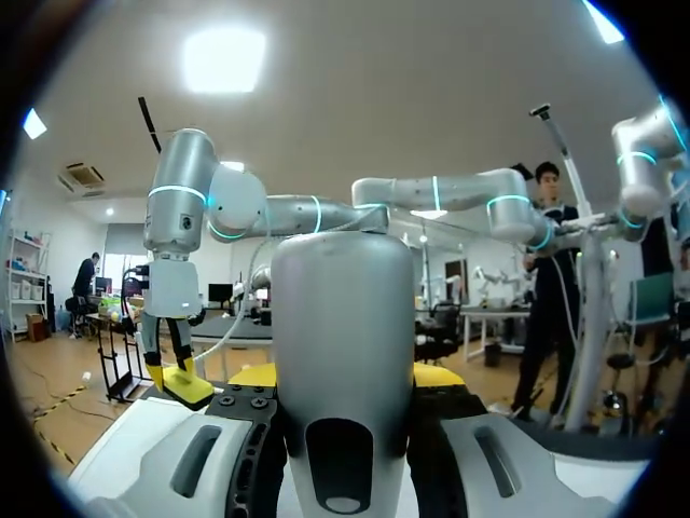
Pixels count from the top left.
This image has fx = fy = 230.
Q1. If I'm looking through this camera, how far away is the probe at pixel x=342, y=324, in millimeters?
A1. 65mm or so.

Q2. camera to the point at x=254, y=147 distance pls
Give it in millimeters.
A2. Close to 2221mm.

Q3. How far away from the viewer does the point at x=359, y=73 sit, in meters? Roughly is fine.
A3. Estimated at 1.32m.

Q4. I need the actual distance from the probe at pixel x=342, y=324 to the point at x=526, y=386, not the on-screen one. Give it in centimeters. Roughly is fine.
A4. That's roughly 181cm.

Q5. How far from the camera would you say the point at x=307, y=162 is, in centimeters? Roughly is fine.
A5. The depth is 266cm.

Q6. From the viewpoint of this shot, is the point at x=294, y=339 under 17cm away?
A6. Yes.

